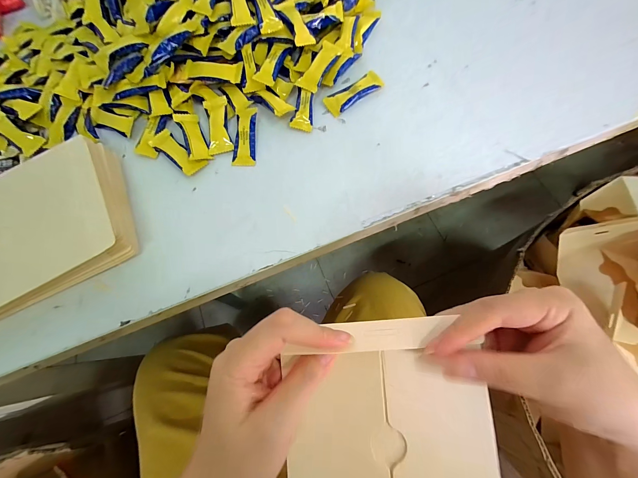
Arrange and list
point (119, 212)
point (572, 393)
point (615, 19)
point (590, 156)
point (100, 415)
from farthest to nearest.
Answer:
point (590, 156), point (100, 415), point (615, 19), point (119, 212), point (572, 393)

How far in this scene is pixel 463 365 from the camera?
5.99 inches

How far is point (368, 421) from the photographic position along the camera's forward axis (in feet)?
0.554

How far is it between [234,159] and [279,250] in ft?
0.384

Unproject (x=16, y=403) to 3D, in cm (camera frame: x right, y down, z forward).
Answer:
(-45.1, 24.6, 40.6)

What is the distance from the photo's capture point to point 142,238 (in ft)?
0.870

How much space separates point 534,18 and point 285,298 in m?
0.886

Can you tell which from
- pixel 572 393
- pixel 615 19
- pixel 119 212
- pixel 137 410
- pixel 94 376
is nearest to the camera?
pixel 572 393

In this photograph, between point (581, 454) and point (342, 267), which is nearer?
point (581, 454)

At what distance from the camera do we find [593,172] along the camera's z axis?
1.027 m

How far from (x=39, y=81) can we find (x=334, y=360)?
1.561 feet

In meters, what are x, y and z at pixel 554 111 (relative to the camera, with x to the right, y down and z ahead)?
(0.253, -0.137, 0.293)

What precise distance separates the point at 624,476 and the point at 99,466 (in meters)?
0.616

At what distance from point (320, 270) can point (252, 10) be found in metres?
0.776

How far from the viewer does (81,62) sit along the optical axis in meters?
0.325

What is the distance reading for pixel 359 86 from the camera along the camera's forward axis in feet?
1.007

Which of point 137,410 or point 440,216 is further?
point 440,216

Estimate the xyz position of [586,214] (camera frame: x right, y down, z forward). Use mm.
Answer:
(514, -48, 524)

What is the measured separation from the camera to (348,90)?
1.005 ft

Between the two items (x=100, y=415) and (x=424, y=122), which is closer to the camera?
(x=424, y=122)

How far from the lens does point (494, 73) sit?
1.035ft

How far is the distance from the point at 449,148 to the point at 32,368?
0.441m

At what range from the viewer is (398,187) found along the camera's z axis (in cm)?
26.9
